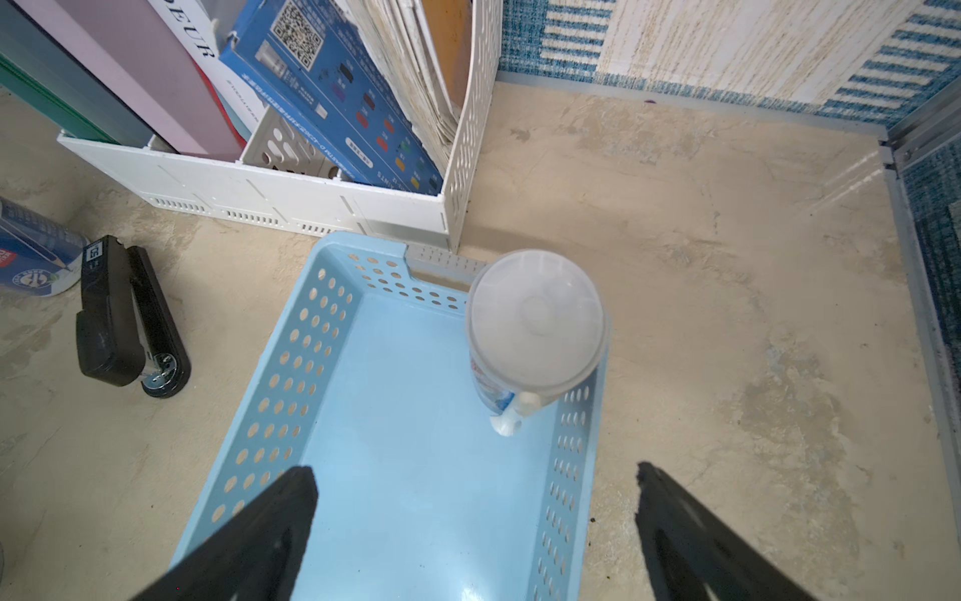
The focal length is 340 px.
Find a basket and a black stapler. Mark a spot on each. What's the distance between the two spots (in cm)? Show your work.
Basket: at (455, 510), depth ≈ 26.1 cm
Black stapler: at (125, 318), depth ≈ 27.7 cm
Difference across the image ≈ 30.5 cm
Depth difference = 27.7 - 26.1 = 1.6 cm
Total distance = √(difference across the image² + depth difference²) = √(30.5² + 1.6²) = 30.5 cm
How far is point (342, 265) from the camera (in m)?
0.27
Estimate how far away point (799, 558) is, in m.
0.24
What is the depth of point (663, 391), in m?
0.28
